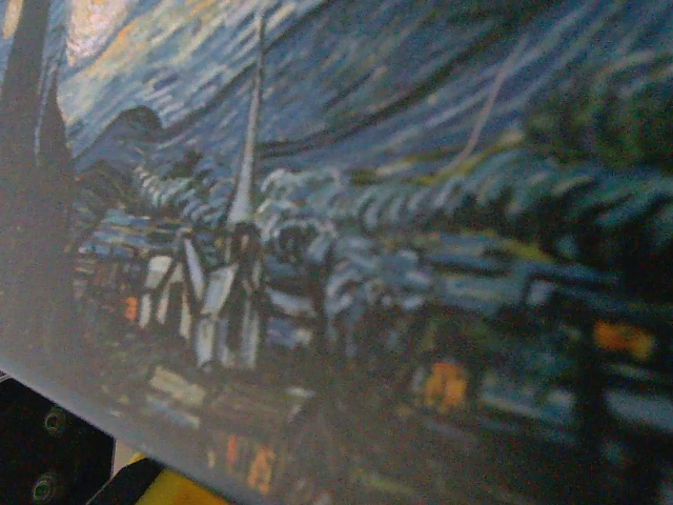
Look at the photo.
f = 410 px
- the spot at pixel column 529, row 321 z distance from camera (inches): 2
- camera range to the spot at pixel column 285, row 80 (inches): 3
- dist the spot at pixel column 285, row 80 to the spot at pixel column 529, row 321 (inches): 2
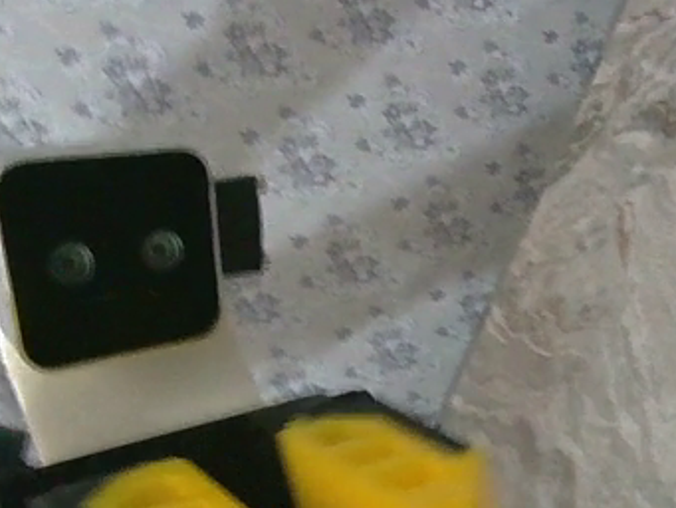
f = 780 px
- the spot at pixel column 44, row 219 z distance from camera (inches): 6
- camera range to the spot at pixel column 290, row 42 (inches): 23
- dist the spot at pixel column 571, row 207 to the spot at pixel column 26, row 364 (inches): 18
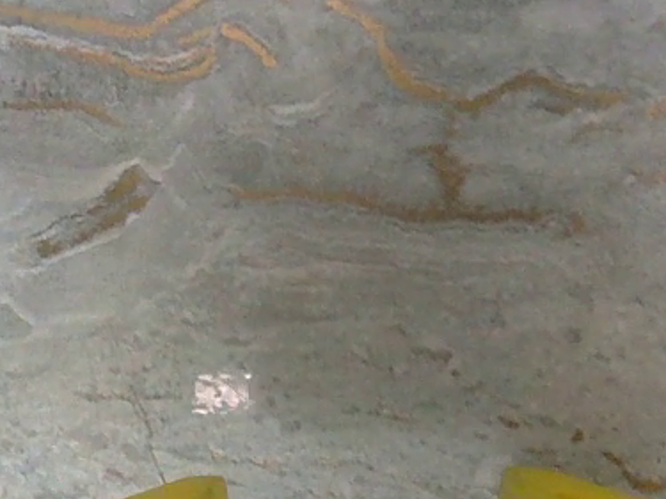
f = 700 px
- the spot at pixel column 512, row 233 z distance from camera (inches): 4
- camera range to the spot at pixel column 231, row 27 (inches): 4
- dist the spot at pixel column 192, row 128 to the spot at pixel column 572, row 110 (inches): 2
